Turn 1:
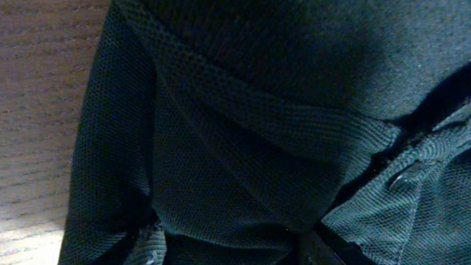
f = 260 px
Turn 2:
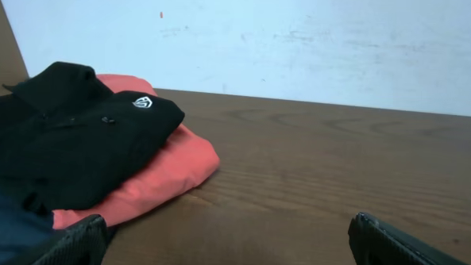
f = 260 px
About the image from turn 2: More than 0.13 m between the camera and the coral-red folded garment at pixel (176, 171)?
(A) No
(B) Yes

B

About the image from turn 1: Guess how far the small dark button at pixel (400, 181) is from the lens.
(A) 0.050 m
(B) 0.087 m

B

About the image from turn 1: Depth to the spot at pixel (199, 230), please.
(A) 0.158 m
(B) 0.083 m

B

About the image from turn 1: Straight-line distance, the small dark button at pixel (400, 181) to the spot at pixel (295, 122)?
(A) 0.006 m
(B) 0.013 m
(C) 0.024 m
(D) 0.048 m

D

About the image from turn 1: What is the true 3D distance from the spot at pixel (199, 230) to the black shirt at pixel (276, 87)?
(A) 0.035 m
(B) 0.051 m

B

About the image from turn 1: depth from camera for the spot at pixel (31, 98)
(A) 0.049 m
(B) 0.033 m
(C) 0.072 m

C

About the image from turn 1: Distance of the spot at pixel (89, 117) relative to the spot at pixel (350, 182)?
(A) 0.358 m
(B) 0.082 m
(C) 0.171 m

B

